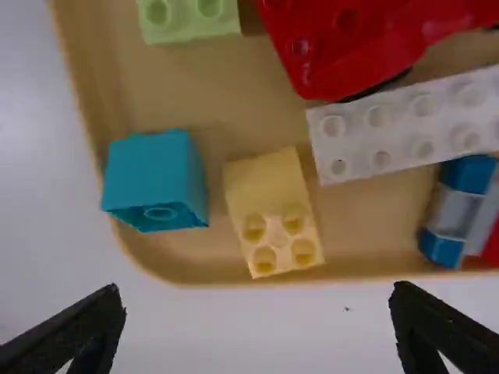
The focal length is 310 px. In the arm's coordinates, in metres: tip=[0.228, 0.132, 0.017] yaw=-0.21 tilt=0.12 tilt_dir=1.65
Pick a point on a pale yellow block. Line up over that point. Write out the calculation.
Pale yellow block: at (277, 211)
Spot straight below the gripper: (260, 245)
Offset right in the picture ~ 0.007 m
Offset up in the picture ~ 0.017 m
Picture right, in the arm's axes = (cos(yaw), sin(yaw)) = (cos(-0.21), sin(-0.21)) = (0.978, -0.208)
Picture up, in the arm's axes = (-sin(yaw), cos(yaw)) = (0.208, 0.978)
Move = offset right * picture right + offset up * picture up = 0.007 * (0.978, -0.208) + 0.017 * (0.208, 0.978) = (0.010, 0.015) m
Goal = tip + move = (0.228, 0.132) + (0.010, 0.015) = (0.238, 0.147) m
Length of the move = sqrt(0.010**2 + 0.015**2) = 0.018 m
Lined up already (within 0.02 m)? 0.018 < 0.02, so yes
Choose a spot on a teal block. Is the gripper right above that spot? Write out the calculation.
Teal block: at (152, 174)
Spot straight below the gripper: (260, 245)
Offset right in the picture ~ -0.041 m
Offset up in the picture ~ 0.032 m
Picture right, in the arm's axes = (cos(yaw), sin(yaw)) = (cos(-0.21), sin(-0.21)) = (0.978, -0.208)
Picture up, in the arm's axes = (-sin(yaw), cos(yaw)) = (0.208, 0.978)
Move = offset right * picture right + offset up * picture up = -0.041 * (0.978, -0.208) + 0.032 * (0.208, 0.978) = (-0.033, 0.040) m
Goal = tip + move = (0.228, 0.132) + (-0.033, 0.040) = (0.195, 0.172) m
Length of the move = sqrt((-0.033)**2 + 0.040**2) = 0.052 m
Lined up (within 0.02 m)? 0.052 >= 0.02, so no
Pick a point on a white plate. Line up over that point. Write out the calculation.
White plate: at (401, 125)
Spot straight below the gripper: (260, 245)
Offset right in the picture ~ 0.051 m
Offset up in the picture ~ 0.050 m
Picture right, in the arm's axes = (cos(yaw), sin(yaw)) = (cos(-0.21), sin(-0.21)) = (0.978, -0.208)
Picture up, in the arm's axes = (-sin(yaw), cos(yaw)) = (0.208, 0.978)
Move = offset right * picture right + offset up * picture up = 0.051 * (0.978, -0.208) + 0.050 * (0.208, 0.978) = (0.060, 0.038) m
Goal = tip + move = (0.228, 0.132) + (0.060, 0.038) = (0.288, 0.170) m
Length of the move = sqrt(0.060**2 + 0.038**2) = 0.071 m
Lined up already (within 0.02 m)? 0.071 >= 0.02, so no
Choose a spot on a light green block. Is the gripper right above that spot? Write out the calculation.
Light green block: at (188, 15)
Spot straight below the gripper: (260, 245)
Offset right in the picture ~ -0.022 m
Offset up in the picture ~ 0.085 m
Picture right, in the arm's axes = (cos(yaw), sin(yaw)) = (cos(-0.21), sin(-0.21)) = (0.978, -0.208)
Picture up, in the arm's axes = (-sin(yaw), cos(yaw)) = (0.208, 0.978)
Move = offset right * picture right + offset up * picture up = -0.022 * (0.978, -0.208) + 0.085 * (0.208, 0.978) = (-0.004, 0.088) m
Goal = tip + move = (0.228, 0.132) + (-0.004, 0.088) = (0.224, 0.220) m
Length of the move = sqrt((-0.004)**2 + 0.088**2) = 0.088 m
Lined up (within 0.02 m)? 0.088 >= 0.02, so no
